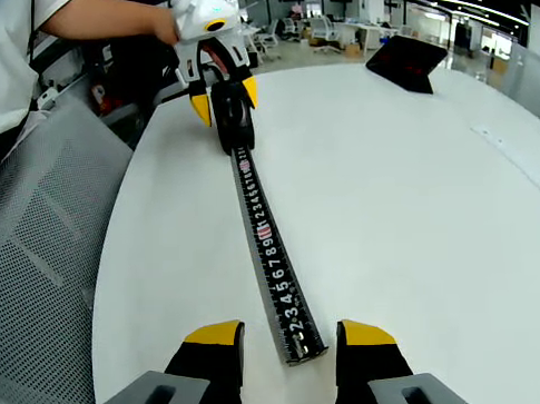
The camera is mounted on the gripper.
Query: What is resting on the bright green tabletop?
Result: The tabletop is white, not green.
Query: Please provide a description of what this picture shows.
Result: On a white table in an office, a black measuring tape with white numbers extends from a hand-held gripper with yellow-tipped fingers towards a pair of black and yellow gripper fingers in the foreground.
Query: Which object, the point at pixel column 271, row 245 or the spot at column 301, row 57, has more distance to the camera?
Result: The spot at column 301, row 57 is deeper.
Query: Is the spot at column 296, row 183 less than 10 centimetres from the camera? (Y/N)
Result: N
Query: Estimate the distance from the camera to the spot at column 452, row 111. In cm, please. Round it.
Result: Looks like 33 centimetres.
